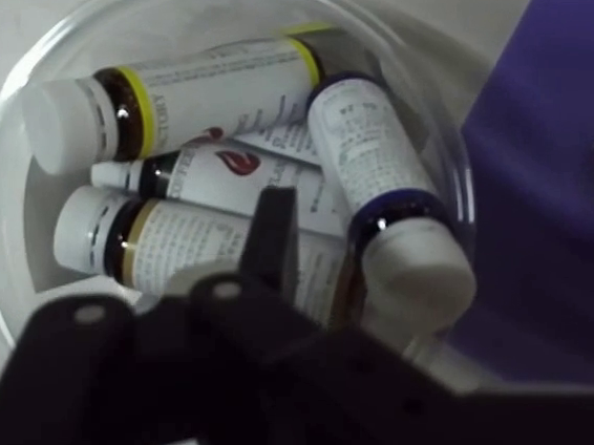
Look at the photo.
> Find the depth of the yellow-banded bottle at x=223, y=88. Measure in m. Answer in a sentence.
The range from the camera to the yellow-banded bottle at x=223, y=88 is 0.196 metres.
> How long is it, the yellow-banded bottle at x=223, y=88 (m)? Answer in a sentence.
The longest measurement of the yellow-banded bottle at x=223, y=88 is around 0.078 metres.
> How much is the width of the yellow-banded bottle at x=223, y=88 (m)? Answer in a sentence.
Edge to edge, the yellow-banded bottle at x=223, y=88 spans 0.022 metres.
> Of the gold-banded bottle at x=179, y=244 and the white cap, which is a longer way from the camera? Answer in a sentence.
Checking the gold-banded bottle at x=179, y=244 against the white cap, the farther from the camera turns out to be the gold-banded bottle.
